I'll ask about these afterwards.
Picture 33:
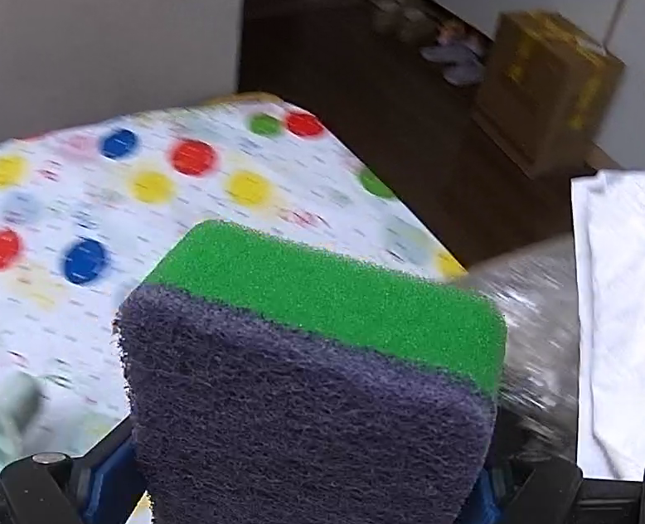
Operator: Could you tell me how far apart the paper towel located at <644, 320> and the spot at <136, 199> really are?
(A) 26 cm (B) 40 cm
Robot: B
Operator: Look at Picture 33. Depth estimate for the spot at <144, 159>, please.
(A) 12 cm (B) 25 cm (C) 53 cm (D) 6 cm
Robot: C
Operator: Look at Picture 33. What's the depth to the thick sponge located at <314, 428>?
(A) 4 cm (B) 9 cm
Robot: B
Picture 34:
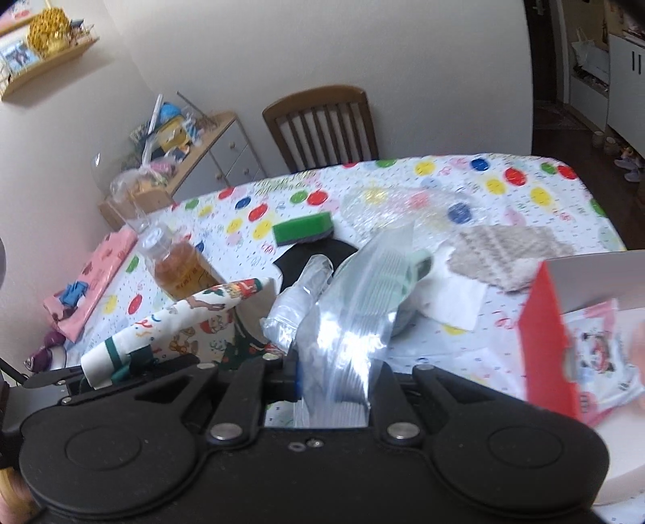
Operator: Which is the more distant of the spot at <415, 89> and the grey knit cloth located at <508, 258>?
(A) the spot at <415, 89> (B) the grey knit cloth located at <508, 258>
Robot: A
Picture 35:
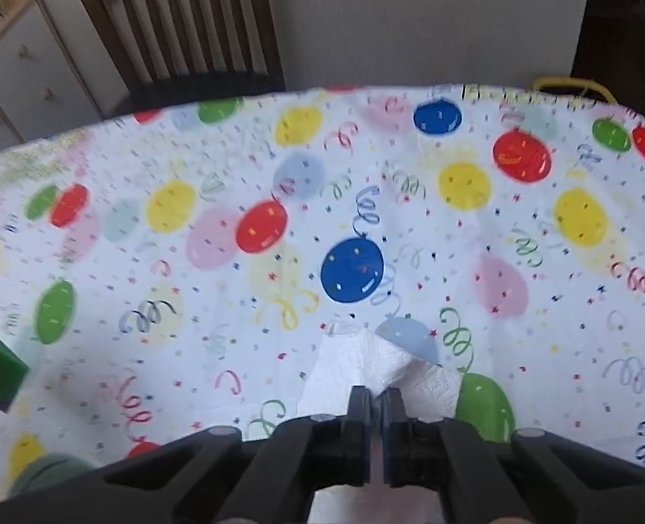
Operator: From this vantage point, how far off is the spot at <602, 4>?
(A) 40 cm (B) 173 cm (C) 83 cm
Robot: B
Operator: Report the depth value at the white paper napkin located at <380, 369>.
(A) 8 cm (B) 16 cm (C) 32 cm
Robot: B
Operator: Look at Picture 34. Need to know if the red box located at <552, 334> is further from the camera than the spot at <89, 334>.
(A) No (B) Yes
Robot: A
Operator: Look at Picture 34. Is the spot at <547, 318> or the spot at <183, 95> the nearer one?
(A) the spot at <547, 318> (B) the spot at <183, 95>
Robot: A
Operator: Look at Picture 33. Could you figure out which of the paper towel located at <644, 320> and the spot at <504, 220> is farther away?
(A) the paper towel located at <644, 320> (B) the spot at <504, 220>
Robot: B
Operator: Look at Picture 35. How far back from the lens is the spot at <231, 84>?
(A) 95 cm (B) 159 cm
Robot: A
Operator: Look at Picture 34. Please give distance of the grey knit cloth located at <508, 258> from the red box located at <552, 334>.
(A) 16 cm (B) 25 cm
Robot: A
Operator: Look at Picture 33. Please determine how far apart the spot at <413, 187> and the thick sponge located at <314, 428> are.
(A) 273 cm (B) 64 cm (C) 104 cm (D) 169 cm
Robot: D
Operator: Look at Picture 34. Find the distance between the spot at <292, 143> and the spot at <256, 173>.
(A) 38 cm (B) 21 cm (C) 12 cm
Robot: B
